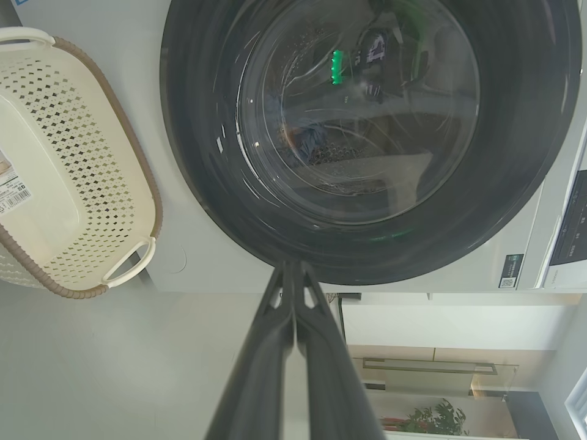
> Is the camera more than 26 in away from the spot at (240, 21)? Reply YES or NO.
NO
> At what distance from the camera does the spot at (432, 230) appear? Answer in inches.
The camera sees the spot at (432, 230) at a depth of 16.5 in.
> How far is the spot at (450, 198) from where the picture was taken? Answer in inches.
In camera coordinates, the spot at (450, 198) has a depth of 16.1 in.
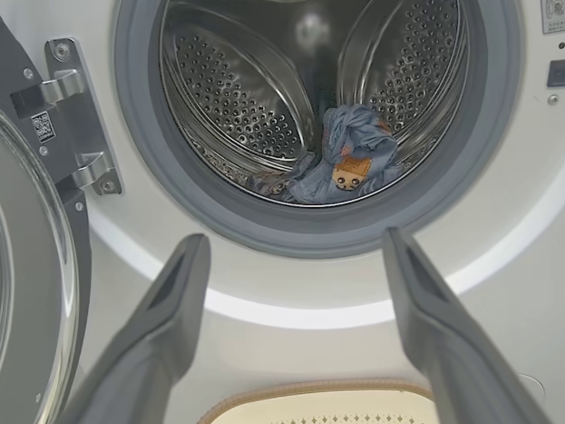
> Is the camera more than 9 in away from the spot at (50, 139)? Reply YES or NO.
YES
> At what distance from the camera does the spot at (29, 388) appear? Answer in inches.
The camera sees the spot at (29, 388) at a depth of 12.1 in.
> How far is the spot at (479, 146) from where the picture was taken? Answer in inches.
In camera coordinates, the spot at (479, 146) has a depth of 14.5 in.
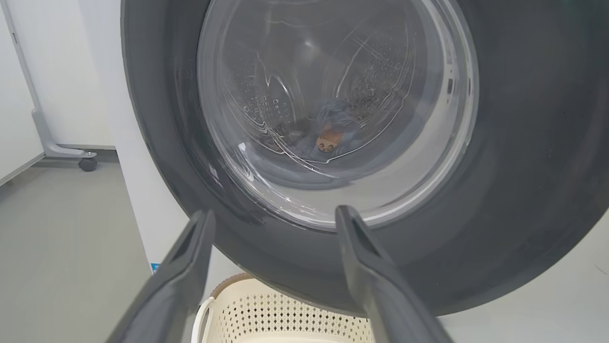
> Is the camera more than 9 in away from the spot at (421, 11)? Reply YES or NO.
YES
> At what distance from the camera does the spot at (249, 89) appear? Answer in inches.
The camera sees the spot at (249, 89) at a depth of 17.3 in.
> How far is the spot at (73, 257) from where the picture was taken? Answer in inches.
In camera coordinates, the spot at (73, 257) has a depth of 27.0 in.
